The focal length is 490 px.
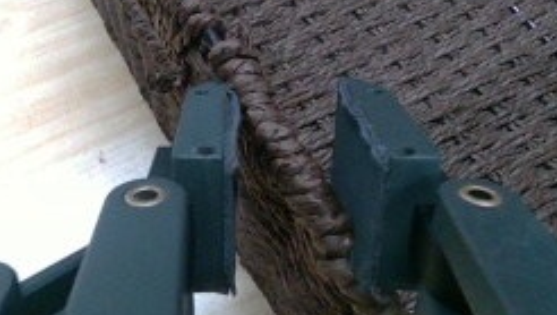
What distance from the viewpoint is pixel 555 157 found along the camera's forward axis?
209 millimetres

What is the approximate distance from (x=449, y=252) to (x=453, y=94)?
158mm

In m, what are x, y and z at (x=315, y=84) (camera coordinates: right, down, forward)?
(0.016, -0.031, 0.211)

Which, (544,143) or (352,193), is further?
(544,143)

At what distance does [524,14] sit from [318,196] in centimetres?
19.9

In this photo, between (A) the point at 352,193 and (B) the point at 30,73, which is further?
(B) the point at 30,73

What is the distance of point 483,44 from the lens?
0.753ft

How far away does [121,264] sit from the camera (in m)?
0.060

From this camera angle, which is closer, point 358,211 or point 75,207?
point 358,211

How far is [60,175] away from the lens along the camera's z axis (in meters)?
0.211

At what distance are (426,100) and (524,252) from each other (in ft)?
0.506

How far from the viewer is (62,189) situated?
209mm

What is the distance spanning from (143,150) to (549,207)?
6.72 inches

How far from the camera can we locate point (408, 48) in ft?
0.738

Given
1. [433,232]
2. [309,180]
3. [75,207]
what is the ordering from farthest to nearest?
[75,207] → [309,180] → [433,232]

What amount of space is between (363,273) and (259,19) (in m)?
0.161

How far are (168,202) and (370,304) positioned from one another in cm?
4.3

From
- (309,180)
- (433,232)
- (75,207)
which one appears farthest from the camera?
(75,207)

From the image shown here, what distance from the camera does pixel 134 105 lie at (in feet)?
0.746

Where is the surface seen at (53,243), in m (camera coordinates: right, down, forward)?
(-0.093, 0.035, 0.200)

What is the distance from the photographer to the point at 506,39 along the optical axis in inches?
9.15

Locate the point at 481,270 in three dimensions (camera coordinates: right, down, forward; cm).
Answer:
(2.5, 1.4, 6.2)

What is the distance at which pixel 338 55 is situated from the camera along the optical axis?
21.9 centimetres
